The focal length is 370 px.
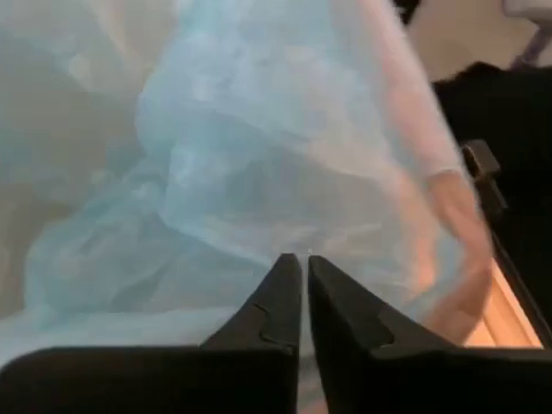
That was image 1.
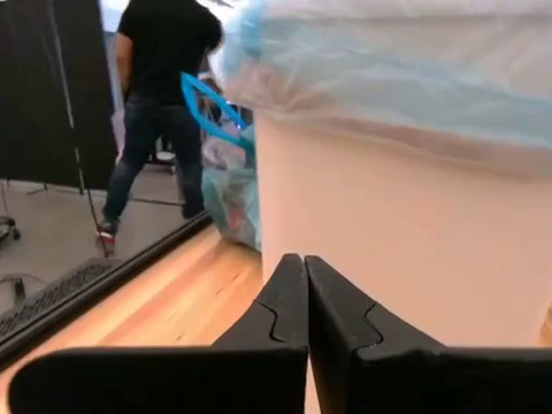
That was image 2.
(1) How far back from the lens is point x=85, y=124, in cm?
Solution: 311.6 cm
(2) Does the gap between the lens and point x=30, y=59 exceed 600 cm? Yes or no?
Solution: No
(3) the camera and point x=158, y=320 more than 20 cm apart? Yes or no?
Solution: Yes
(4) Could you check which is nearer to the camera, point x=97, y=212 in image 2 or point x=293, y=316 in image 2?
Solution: Point x=293, y=316 in image 2
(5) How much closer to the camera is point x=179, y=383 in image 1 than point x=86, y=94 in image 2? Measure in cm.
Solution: 299.0 cm
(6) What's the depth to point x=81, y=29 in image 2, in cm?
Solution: 285.5 cm
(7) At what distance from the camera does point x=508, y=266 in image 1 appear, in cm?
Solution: 44.3 cm
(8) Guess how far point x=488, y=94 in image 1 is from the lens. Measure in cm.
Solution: 68.8 cm
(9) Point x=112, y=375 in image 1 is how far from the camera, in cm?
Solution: 3.4 cm
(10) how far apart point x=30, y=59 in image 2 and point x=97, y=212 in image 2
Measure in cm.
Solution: 132.4 cm
